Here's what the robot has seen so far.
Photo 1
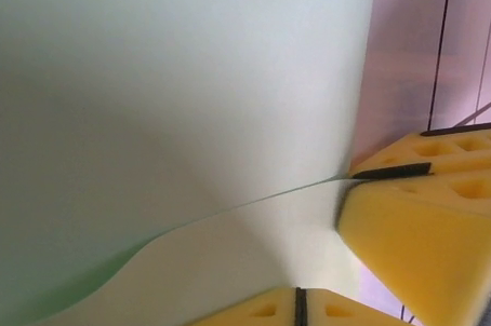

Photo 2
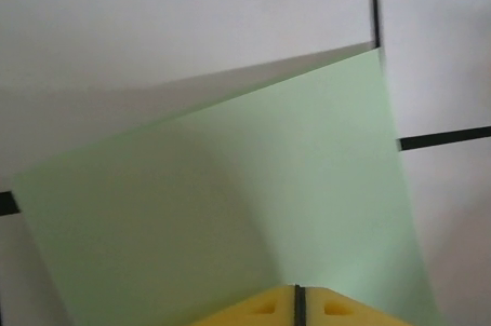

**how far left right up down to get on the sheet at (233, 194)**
0.6 inches left, 0.8 inches up

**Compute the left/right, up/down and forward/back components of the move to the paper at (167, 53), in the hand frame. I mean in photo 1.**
0.8 inches left, 2.3 inches up, 0.3 inches back

